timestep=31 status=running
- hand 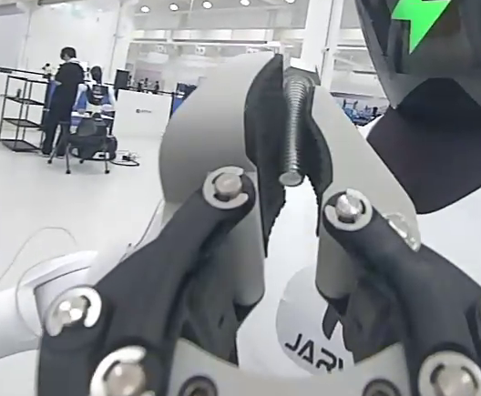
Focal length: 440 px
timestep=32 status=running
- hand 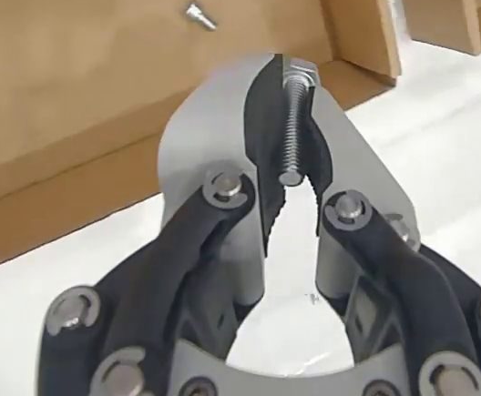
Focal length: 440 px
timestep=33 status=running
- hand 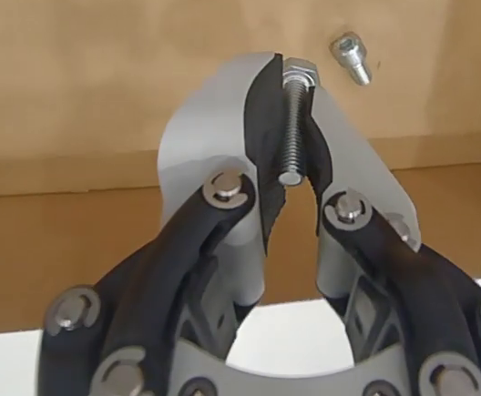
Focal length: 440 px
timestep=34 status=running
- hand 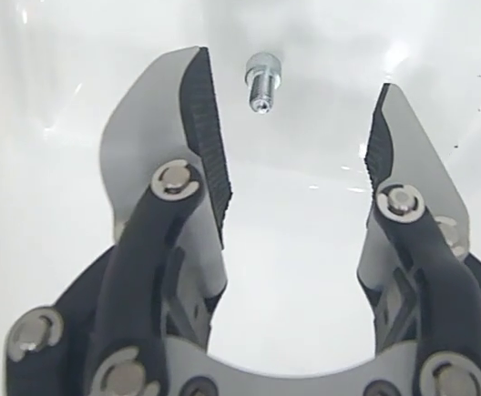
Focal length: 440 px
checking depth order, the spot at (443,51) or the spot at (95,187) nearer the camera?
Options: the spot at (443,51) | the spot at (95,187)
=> the spot at (443,51)
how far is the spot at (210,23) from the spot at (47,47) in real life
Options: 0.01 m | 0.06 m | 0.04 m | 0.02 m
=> 0.06 m
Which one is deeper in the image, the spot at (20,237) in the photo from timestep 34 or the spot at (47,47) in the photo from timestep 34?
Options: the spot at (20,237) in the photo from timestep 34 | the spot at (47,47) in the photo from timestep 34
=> the spot at (20,237) in the photo from timestep 34
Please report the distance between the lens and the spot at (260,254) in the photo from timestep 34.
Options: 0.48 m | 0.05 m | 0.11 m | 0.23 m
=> 0.23 m
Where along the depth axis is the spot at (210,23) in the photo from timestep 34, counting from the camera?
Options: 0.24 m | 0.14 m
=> 0.14 m
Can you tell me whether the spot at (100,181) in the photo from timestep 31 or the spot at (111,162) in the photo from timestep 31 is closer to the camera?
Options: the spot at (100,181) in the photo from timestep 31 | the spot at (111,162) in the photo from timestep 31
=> the spot at (100,181) in the photo from timestep 31
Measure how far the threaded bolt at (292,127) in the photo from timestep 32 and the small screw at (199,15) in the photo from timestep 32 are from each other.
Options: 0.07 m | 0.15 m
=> 0.15 m
